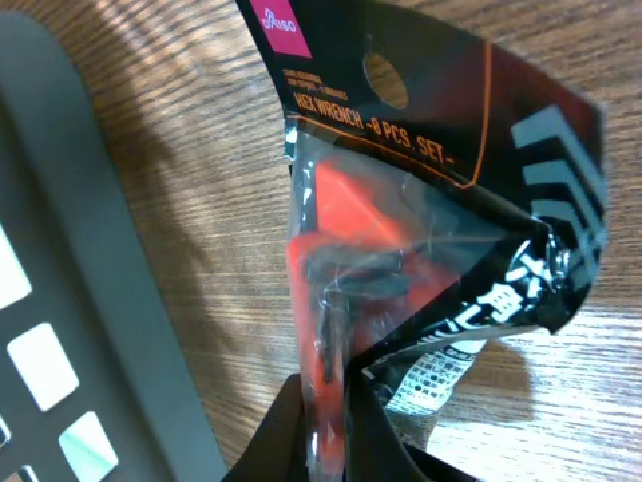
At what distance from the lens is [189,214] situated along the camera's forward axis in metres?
0.152

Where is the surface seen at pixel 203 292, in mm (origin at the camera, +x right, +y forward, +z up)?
(-45, 167, -20)

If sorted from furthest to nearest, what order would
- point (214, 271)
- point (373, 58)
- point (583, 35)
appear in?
point (214, 271), point (373, 58), point (583, 35)

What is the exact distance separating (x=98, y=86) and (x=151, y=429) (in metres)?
0.131

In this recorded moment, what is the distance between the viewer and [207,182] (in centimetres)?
13.9

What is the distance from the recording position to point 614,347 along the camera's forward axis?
8.7cm

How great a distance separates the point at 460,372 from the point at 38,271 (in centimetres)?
12.7

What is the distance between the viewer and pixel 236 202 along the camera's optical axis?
13.6 centimetres

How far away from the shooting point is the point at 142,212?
0.167 metres

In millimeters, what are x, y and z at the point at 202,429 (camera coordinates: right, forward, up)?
(-55, 203, -88)

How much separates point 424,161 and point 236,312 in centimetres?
9.6

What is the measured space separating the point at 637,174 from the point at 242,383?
15.3 cm

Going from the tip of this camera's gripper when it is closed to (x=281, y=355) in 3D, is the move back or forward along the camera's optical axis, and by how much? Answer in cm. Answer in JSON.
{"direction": "forward", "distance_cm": 6.0}

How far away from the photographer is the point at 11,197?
12.8 cm

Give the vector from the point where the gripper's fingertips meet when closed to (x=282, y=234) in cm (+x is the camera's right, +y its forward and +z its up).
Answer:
(-1.2, 3.4, 3.6)

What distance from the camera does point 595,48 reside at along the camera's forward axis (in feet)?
0.229

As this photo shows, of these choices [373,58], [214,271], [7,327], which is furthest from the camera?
[214,271]

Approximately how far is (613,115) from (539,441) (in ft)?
0.261

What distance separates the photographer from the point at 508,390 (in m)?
0.106

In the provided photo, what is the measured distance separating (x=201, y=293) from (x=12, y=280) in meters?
0.061

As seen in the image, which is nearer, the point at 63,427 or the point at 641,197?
the point at 641,197

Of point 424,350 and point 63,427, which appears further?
point 63,427

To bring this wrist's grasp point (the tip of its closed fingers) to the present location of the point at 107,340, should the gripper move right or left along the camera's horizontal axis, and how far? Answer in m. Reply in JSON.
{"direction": "left", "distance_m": 0.077}

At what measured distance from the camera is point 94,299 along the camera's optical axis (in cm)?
15.2

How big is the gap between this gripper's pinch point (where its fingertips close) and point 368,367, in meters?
0.013

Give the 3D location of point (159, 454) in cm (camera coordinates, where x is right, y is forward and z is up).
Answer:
(-6.6, 17.7, -8.7)

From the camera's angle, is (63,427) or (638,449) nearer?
(638,449)
